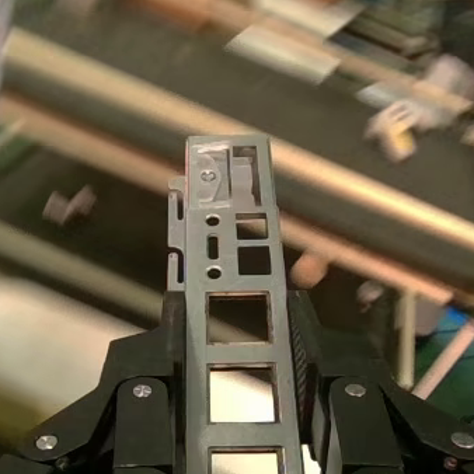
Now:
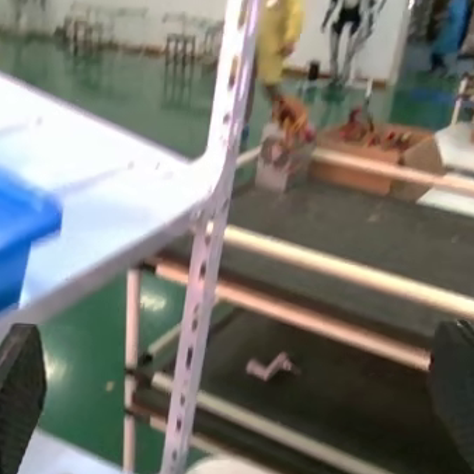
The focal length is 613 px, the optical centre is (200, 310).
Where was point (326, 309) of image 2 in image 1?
[128, 143]
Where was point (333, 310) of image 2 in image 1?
[135, 145]
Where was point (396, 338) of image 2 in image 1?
hidden
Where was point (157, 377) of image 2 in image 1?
out of view
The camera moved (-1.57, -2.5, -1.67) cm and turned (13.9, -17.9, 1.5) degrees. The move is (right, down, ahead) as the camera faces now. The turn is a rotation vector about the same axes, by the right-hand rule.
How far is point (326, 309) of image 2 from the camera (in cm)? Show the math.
Match in image 1: (128, 143)
Lens distortion: small
Without the rotation = (128, 143) rotated by (-13.9, 17.9, -1.5) degrees = (319, 295)
Shift in y = 295 - 309 = -14 px
Pixels from centre = 295 - 310 = -15 px
Depth = (focal length * move down - pixels from centre * move ahead) / shift = (613 * (-2.5) - (-15) * (-1.67)) / (-14) = (-1532.5 - 25.05) / (-14) = -1557.55 / (-14) = 111.3 cm
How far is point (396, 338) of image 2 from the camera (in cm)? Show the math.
Match in image 1: hidden, so can't triangulate
Estimated depth ~ 108.5 cm
